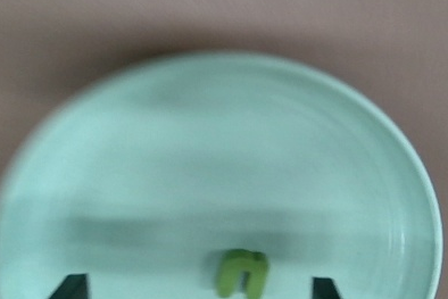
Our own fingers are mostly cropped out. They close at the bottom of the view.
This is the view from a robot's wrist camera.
Measured along the approach axis, the fingertips are short of the pale green plate at (207, 142) by 4 cm.
Judging by the wrist camera, the tool tip reaches alignment with the pale green plate at (207, 142) by moving up.
